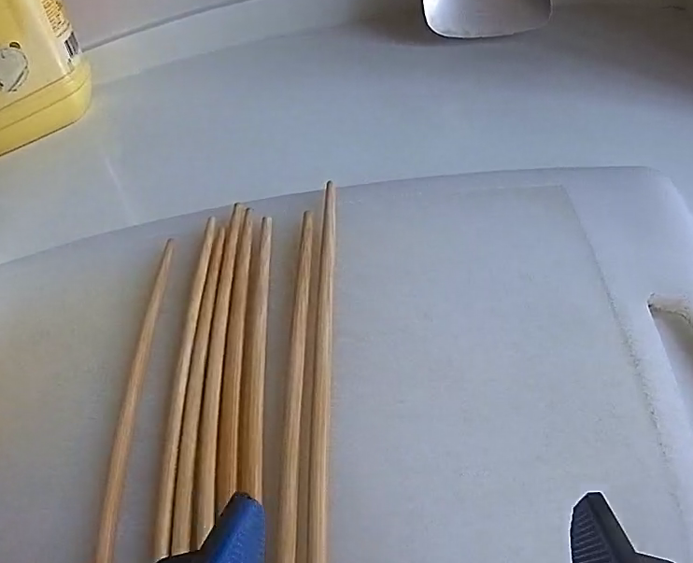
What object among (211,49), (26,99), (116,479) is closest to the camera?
(116,479)

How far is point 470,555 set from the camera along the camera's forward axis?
0.16 meters

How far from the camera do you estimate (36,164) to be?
0.41m

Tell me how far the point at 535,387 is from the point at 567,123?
0.19 metres

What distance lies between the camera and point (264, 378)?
0.694 ft

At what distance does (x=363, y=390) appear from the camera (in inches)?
8.06

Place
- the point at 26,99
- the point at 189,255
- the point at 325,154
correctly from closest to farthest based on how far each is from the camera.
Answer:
the point at 189,255 < the point at 325,154 < the point at 26,99

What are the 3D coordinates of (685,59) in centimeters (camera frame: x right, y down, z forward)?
(25.3, -18.5, 36.9)

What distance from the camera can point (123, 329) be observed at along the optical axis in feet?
0.82

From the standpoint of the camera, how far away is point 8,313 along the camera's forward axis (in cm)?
27.8

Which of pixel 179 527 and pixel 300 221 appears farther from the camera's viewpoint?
pixel 300 221

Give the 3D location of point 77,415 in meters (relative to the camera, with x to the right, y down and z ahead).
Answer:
(-0.116, 0.052, 0.222)

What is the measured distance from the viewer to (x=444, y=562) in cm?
15.8

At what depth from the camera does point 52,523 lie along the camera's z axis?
7.47 inches

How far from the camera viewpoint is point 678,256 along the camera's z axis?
0.23 meters

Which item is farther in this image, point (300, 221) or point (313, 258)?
point (300, 221)

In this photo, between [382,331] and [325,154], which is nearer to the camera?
[382,331]

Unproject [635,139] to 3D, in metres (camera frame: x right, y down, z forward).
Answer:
(0.165, -0.089, 0.302)

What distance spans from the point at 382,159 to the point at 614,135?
136 mm

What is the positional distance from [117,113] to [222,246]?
243 mm

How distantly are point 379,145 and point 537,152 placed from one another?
8.8 cm

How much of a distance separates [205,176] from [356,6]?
22.9 centimetres

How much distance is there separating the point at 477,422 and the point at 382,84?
0.854 feet
